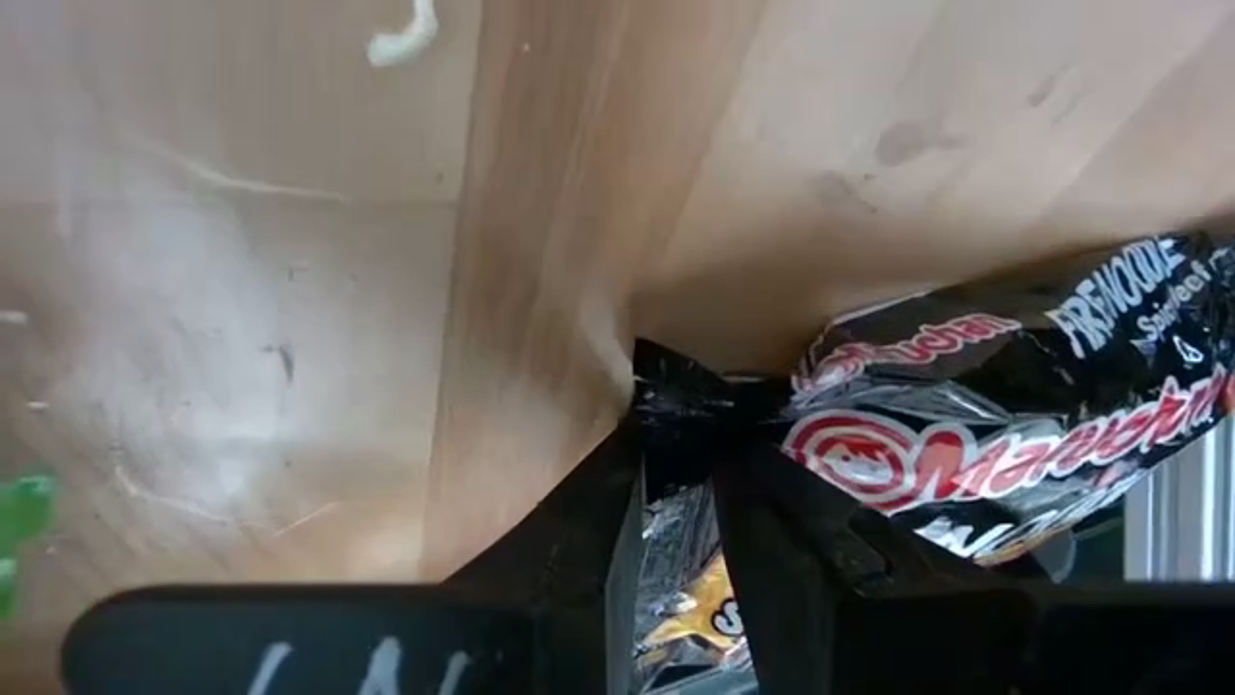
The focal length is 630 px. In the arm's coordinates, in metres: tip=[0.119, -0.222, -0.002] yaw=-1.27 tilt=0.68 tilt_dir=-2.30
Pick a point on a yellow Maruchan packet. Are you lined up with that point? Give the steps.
Yellow Maruchan packet: at (709, 620)
Going straight down, the gripper lands at: (680, 462)
Offset right in the image ≈ -0.004 m
Offset up in the image ≈ -0.019 m
Image right, in the arm's axes = (cos(yaw), sin(yaw)) = (cos(-1.27), sin(-1.27)) = (0.296, -0.955)
Image up, in the arm's axes = (-sin(yaw), cos(yaw)) = (0.955, 0.296)
Move = offset right · image right + offset up · image up = -0.004 · (0.296, -0.955) + (-0.019) · (0.955, 0.296) = (-0.019, -0.002) m
New position = tip + move = (0.119, -0.222) + (-0.019, -0.002) = (0.100, -0.224) m
Distance to move = √((-0.019)² + (-0.002)²) = 0.019 m
Lined up (within 0.02 m)? 0.019 < 0.02, so yes
